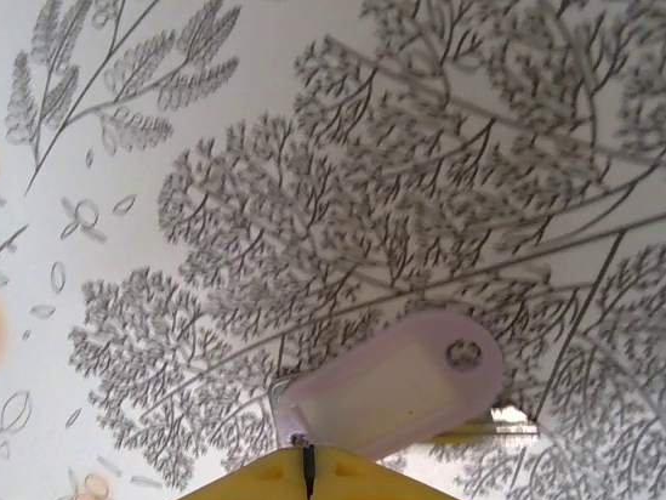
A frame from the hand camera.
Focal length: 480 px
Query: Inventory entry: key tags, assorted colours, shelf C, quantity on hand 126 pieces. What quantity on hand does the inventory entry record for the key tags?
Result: The inventory entry records 126 pieces on hand.
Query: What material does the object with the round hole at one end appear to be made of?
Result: Translucent plastic
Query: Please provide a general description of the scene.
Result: A pale lilac tag with a hole at one end lies on a white surface decorated with dark drawings of branches and leaves. The yellow tips of a gripper are visible at the bottom edge, close to the tag. A shiny, yellowish object is partly visible beside the tag.
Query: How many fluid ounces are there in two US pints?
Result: There are 32 US fluid ounces in two US pints.
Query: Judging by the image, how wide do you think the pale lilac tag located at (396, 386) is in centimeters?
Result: 2.3 centimeters
